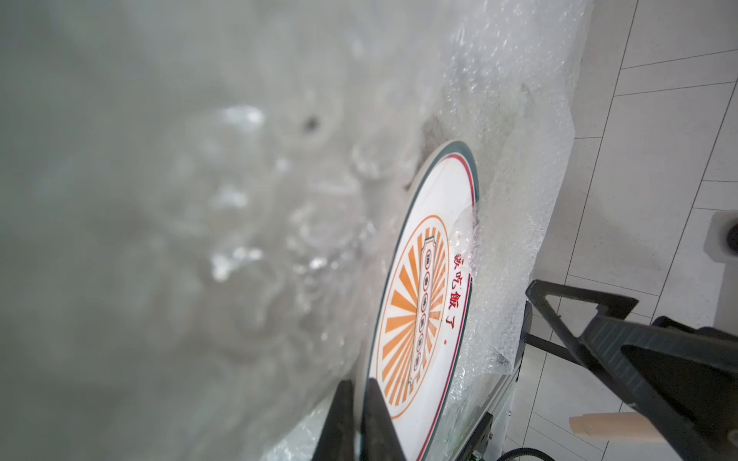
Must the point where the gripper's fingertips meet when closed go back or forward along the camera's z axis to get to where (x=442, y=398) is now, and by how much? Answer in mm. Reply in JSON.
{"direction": "forward", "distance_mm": 127}

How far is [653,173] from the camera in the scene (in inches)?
17.01

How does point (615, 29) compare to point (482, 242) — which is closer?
point (482, 242)

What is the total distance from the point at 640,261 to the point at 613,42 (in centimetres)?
35.4

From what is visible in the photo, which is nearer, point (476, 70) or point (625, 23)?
point (476, 70)

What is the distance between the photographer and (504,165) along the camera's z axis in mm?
227

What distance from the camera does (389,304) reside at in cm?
13.3

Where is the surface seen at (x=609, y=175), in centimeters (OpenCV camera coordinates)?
(44.3, -9.9, 46.5)

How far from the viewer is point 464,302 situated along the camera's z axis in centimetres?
22.4

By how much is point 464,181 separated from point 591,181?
1.563ft

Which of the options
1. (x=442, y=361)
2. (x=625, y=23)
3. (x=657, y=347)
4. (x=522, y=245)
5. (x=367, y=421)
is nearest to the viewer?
(x=367, y=421)

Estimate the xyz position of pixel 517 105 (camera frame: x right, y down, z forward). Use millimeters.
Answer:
(129, -101, 216)

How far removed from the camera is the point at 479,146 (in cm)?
18.1

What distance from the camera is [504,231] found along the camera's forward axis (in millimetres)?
264

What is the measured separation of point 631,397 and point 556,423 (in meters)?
0.555

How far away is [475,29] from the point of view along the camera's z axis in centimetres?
13.8

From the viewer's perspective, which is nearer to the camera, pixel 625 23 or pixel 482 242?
pixel 482 242

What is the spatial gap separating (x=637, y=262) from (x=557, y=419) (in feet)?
1.116

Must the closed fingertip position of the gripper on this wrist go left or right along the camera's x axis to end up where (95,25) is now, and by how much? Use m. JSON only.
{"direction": "left", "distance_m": 0.049}

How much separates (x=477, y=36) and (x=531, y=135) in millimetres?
163

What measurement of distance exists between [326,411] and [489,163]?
190 mm

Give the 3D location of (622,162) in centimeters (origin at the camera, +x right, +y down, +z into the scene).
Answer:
(45.3, -11.8, 45.2)

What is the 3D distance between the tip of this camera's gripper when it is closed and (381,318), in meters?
0.038

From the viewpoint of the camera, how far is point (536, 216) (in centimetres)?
36.3

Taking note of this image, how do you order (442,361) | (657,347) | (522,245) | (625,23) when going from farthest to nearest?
(625,23) → (522,245) → (442,361) → (657,347)

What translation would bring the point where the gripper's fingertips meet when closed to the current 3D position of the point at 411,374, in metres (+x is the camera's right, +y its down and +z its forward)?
(0.031, 0.036, 0.073)

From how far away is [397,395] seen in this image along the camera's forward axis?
6.15 inches
